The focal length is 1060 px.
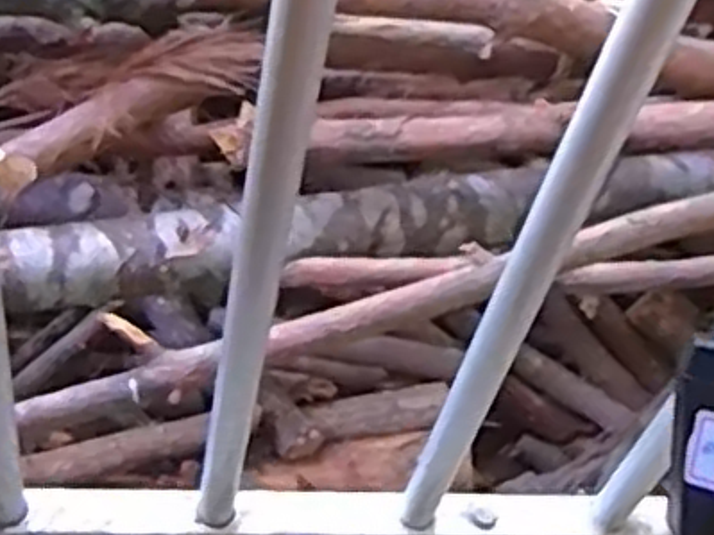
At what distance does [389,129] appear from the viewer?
891mm

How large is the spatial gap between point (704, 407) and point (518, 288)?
95 mm

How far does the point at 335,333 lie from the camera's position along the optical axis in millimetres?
749

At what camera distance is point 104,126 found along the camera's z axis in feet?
2.706

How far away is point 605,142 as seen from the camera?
0.367 meters

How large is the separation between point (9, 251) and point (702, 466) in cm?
62.3

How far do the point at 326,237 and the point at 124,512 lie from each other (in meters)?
0.429

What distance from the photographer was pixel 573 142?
0.370 m

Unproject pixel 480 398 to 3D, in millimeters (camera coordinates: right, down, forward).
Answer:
(54, 59, 477)

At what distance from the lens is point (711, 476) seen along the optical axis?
0.349 meters

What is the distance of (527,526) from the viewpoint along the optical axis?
1.872 feet

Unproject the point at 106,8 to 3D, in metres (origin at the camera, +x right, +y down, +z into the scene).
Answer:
(-0.207, -0.212, 0.866)

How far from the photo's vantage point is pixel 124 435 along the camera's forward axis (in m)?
0.922

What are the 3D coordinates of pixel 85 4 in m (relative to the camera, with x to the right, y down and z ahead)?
(-0.223, -0.214, 0.860)

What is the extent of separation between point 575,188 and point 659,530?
0.276 meters

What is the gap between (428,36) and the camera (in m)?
0.977
